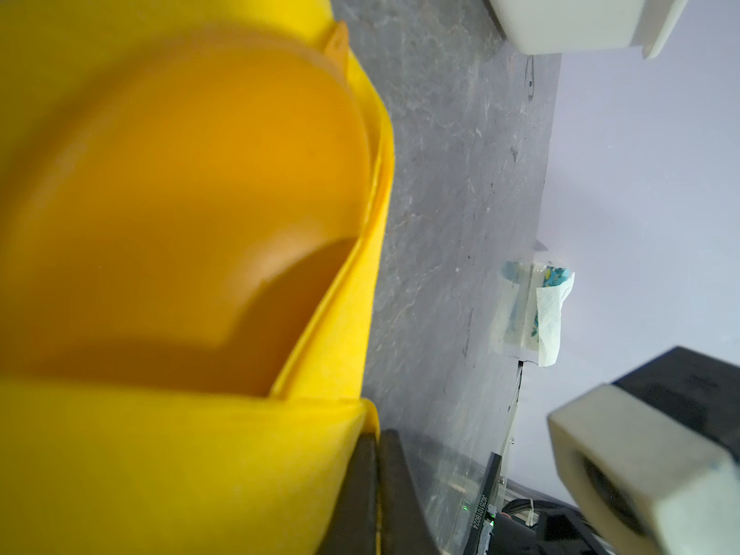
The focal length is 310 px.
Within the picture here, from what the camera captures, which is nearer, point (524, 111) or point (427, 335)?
point (427, 335)

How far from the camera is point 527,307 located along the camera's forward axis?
490 mm

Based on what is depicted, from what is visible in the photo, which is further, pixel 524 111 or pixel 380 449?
pixel 524 111

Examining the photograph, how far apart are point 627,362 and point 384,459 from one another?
0.618 metres

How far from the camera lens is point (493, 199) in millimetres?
197

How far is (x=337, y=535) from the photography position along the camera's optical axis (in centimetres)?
6.3

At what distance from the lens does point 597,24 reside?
123mm

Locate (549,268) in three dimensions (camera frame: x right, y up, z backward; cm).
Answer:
(27.6, 1.4, -47.9)

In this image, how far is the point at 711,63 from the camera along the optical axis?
38.4 cm

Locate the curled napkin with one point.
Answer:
(162,471)

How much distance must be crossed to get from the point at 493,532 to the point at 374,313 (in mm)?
382

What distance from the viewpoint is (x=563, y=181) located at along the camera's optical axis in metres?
0.485

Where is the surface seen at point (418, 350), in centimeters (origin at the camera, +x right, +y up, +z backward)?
(2.0, -2.8, -12.7)

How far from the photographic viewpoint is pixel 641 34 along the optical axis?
0.125 m

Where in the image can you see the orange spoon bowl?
[190, 192]

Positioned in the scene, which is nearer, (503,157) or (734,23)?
(503,157)

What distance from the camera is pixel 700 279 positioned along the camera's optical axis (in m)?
0.439

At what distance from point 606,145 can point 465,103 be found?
45.6 cm

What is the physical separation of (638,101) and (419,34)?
1.682ft
